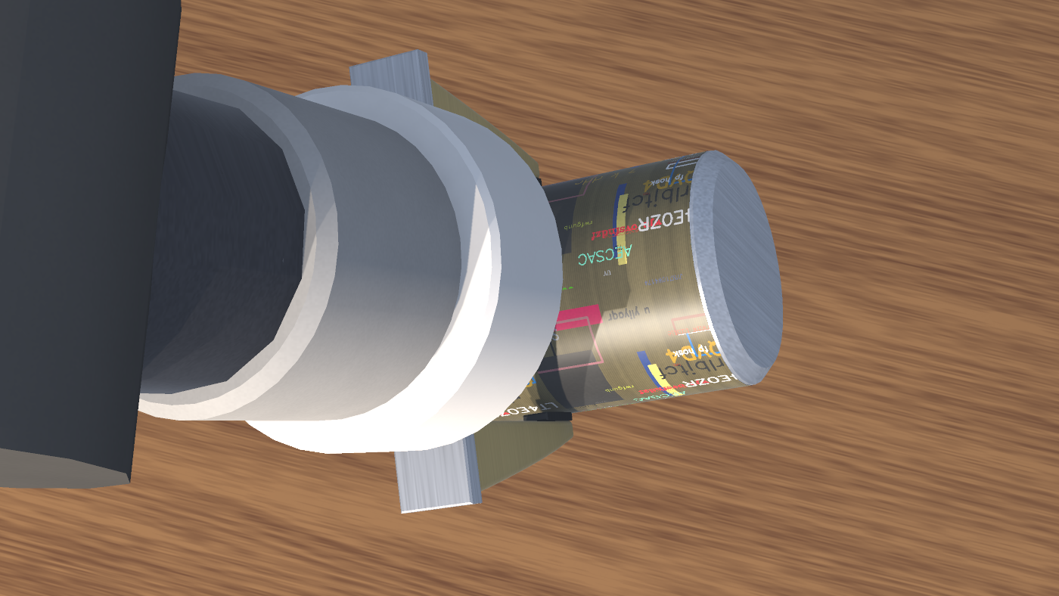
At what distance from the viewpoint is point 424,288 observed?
36.9 centimetres

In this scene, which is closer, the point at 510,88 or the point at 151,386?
the point at 151,386

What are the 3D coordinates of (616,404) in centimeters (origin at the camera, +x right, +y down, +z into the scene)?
(2.5, 3.0, 49.7)

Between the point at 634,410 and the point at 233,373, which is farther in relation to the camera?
the point at 634,410

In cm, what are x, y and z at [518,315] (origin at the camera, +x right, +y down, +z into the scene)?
(-0.2, 0.4, 39.5)

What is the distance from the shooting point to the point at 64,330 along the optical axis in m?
0.259

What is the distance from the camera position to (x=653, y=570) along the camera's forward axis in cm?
66.1

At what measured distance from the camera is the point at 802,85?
2.295 feet

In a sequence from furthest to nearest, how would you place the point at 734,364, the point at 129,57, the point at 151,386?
the point at 734,364, the point at 151,386, the point at 129,57

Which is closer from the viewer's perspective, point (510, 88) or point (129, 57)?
point (129, 57)

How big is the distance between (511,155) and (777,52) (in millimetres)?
312

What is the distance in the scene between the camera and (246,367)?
0.339m

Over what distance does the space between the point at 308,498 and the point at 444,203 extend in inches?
12.28

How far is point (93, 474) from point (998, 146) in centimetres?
49.2

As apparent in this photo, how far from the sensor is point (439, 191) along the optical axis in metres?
0.382

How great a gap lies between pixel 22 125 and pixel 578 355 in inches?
9.49

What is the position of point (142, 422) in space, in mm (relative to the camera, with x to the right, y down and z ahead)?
(-149, 48, 679)

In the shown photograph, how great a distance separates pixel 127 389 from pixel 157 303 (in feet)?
0.097

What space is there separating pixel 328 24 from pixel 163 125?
43.4 cm

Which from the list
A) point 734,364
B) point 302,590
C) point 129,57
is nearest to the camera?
point 129,57

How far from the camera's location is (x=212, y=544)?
2.193ft

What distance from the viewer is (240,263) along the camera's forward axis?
0.317 metres

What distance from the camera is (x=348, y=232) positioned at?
0.340 meters
